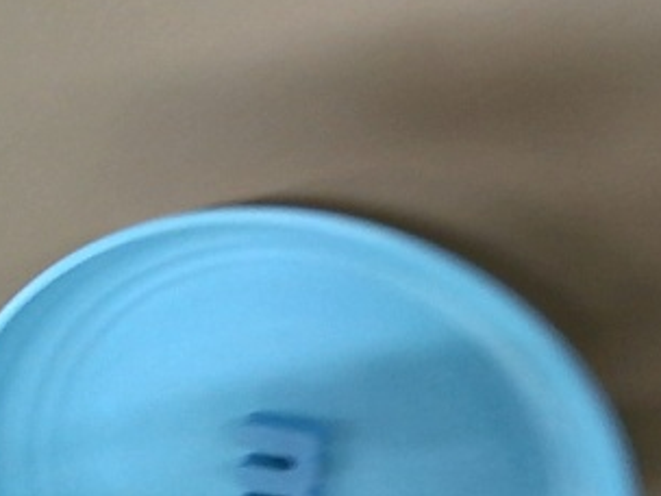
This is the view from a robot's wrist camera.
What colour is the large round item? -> Light blue
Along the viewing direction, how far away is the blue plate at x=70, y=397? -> About 25.5 cm
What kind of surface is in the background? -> A plain brownish-beige surface
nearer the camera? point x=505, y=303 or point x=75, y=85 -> Point x=505, y=303
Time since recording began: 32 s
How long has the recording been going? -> 32 seconds
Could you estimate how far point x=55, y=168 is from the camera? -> About 24.5 cm
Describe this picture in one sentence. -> A blurry close view shows a round dish with a raised rim, partly out of frame, with a small blocky object with slots in it, on a plain surface.
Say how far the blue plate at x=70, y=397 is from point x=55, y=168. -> About 6.5 cm
